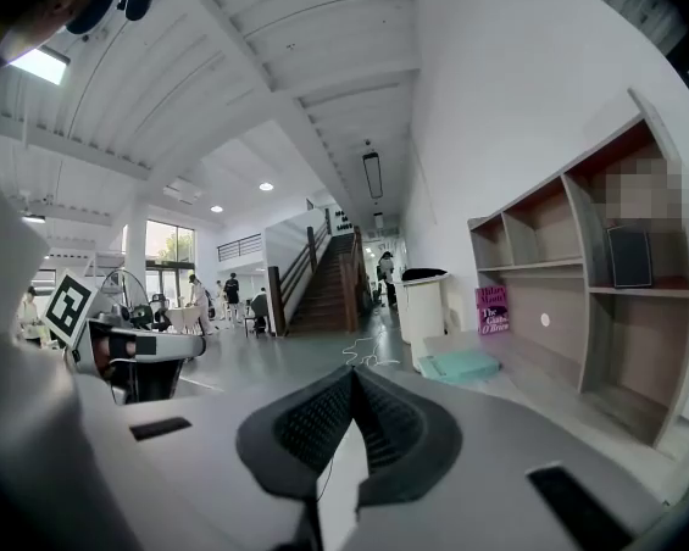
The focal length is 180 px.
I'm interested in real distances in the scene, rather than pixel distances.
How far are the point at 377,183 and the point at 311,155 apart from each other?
1.089 m

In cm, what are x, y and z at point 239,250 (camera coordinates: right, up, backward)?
(-292.2, 69.5, -477.3)

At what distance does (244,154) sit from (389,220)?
3.522 meters

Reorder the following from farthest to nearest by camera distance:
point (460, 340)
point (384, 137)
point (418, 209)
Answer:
point (418, 209), point (384, 137), point (460, 340)

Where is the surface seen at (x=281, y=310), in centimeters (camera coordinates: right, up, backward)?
(-116.1, -63.4, -326.8)

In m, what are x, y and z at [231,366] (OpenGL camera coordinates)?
(-1.403, -1.110, -1.954)

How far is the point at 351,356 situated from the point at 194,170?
13.216 feet

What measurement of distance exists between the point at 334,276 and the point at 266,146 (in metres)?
2.822

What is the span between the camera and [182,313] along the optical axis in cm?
318.4

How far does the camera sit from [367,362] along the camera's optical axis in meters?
1.696

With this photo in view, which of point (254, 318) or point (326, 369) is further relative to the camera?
point (254, 318)

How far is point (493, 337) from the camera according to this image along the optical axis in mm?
719

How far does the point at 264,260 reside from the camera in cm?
329.1

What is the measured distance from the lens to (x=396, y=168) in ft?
9.190

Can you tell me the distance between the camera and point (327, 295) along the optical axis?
3.755m

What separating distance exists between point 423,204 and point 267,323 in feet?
11.428

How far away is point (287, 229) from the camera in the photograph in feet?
13.245

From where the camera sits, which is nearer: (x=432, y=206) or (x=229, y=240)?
(x=432, y=206)

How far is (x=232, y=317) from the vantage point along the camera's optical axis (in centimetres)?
399.3

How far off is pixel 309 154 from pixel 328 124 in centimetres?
41.6

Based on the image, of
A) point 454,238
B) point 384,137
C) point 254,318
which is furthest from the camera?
point 254,318

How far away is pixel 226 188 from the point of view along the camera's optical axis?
338.8cm

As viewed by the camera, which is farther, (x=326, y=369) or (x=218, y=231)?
(x=218, y=231)
